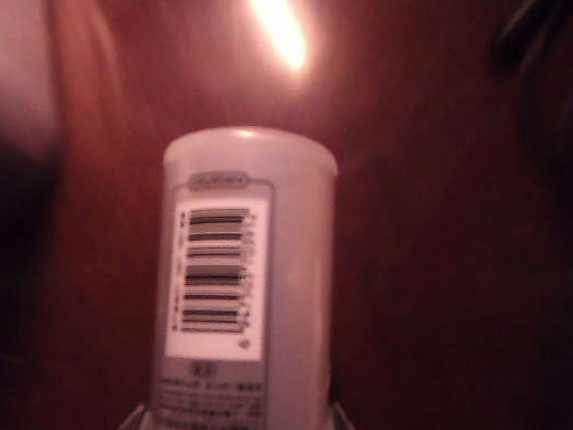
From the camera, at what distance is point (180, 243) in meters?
0.097

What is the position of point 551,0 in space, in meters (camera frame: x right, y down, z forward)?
(0.098, -0.079, 0.186)

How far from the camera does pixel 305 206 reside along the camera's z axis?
0.103 m

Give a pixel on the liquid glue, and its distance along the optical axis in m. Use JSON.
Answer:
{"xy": [241, 307], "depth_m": 0.092}

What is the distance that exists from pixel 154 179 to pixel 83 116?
3.6 centimetres

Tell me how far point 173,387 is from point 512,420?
115mm

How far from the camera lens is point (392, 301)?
0.164 metres

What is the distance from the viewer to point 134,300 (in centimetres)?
16.5

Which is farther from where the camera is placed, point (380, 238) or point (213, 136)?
point (380, 238)

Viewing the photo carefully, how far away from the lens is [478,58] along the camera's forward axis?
186 millimetres

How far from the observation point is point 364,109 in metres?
0.181

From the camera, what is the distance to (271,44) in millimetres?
189

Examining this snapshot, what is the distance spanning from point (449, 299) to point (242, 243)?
95mm

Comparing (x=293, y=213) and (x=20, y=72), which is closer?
(x=293, y=213)

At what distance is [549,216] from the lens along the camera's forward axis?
0.170 meters

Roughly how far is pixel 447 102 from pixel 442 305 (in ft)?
0.239

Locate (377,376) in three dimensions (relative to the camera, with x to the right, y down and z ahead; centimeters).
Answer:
(2.8, 5.1, 15.8)

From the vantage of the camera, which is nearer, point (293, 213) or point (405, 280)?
point (293, 213)
